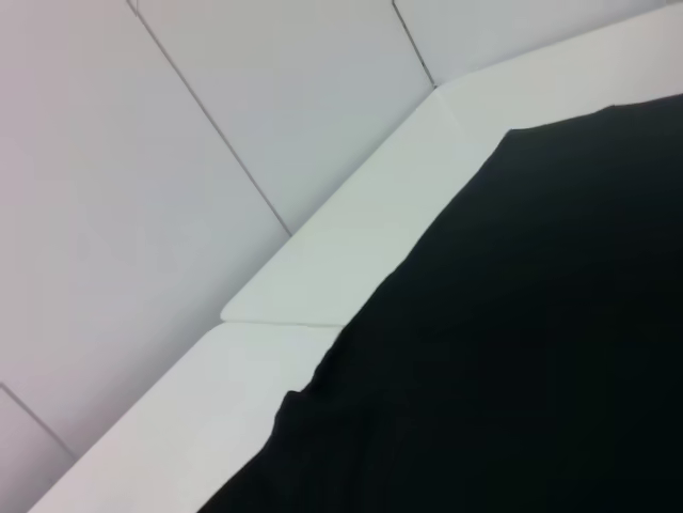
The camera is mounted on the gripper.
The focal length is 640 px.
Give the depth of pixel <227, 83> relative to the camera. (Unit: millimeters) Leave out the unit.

858

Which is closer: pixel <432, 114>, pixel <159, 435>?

pixel <159, 435>

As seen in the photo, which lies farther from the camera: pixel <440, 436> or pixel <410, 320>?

pixel <410, 320>

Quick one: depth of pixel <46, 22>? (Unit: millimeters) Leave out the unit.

717

